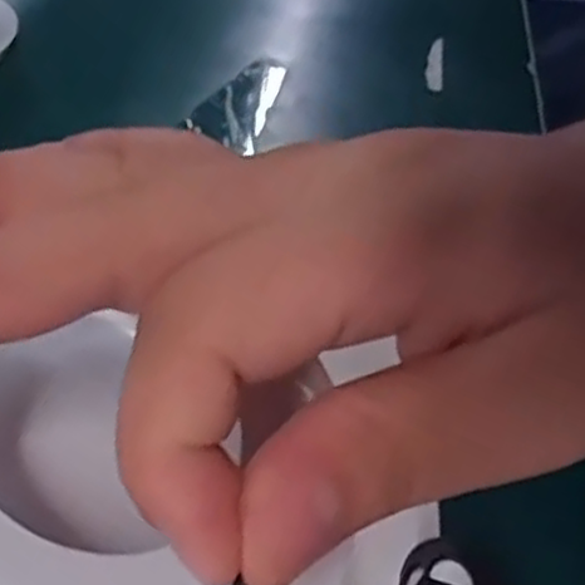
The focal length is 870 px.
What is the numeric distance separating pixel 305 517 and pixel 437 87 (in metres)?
0.340

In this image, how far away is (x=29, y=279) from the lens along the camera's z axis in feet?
0.395

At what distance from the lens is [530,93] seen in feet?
1.419

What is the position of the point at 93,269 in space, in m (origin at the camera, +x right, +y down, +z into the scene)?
(-0.028, -0.003, 0.124)

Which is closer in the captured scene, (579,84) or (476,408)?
(476,408)

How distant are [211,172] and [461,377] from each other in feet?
0.161

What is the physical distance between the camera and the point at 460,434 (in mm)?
132

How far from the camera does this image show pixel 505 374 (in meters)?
0.133

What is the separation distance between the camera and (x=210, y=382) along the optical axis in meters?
0.118

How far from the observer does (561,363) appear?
133 millimetres

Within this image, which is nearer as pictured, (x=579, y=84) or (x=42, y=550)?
(x=42, y=550)

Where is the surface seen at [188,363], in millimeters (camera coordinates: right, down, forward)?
(-14, 9, 118)

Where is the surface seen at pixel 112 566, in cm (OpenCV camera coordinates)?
(-2.6, 3.9, 12.9)

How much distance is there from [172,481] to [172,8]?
0.575m

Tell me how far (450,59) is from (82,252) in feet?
1.175

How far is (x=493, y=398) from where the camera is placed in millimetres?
133

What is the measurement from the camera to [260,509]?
0.407 feet

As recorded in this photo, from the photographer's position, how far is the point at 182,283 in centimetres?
12.2

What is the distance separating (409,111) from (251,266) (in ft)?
1.073
